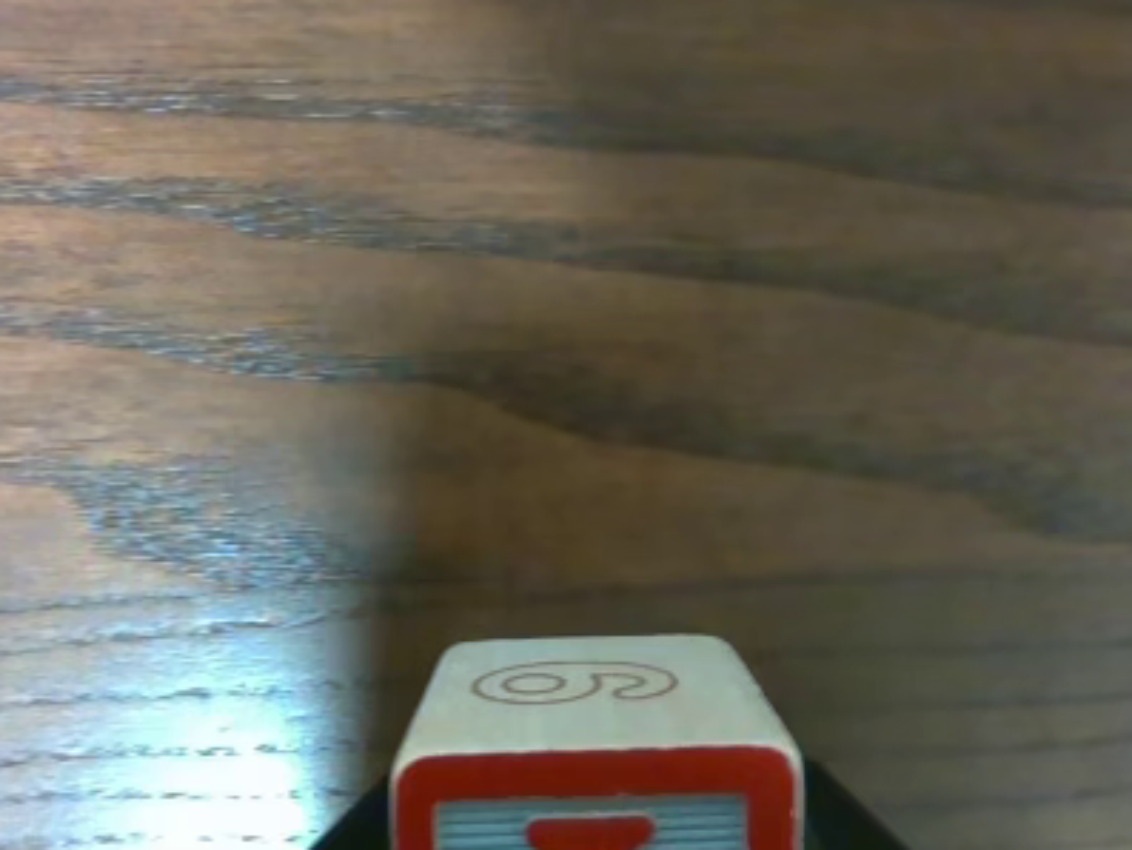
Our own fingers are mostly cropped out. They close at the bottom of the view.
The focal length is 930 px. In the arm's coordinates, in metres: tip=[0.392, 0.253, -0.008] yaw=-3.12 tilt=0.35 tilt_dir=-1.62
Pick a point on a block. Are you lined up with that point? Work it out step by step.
Block: pixel (594, 780)
Going straight down, the gripper lands at: (588, 834)
Gap right in the picture ≈ -0.001 m
Gap up in the picture ≈ 0.016 m
Picture right, in the arm's axes = (cos(yaw), sin(yaw)) = (cos(-3.12), sin(-3.12)) = (-1.000, -0.022)
Picture up, in the arm's axes = (-sin(yaw), cos(yaw)) = (0.022, -1.000)
Move = gap right × picture right + gap up × picture up = -0.001 × (-1.000, -0.022) + 0.016 × (0.022, -1.000) = (0.001, -0.016) m
New position = tip + move = (0.392, 0.253) + (0.001, -0.016) = (0.393, 0.237) m
Length of the move = √(0.001² + (-0.016)²) = 0.016 m
Lined up (within 0.02 m)? 0.016 < 0.02, so yes
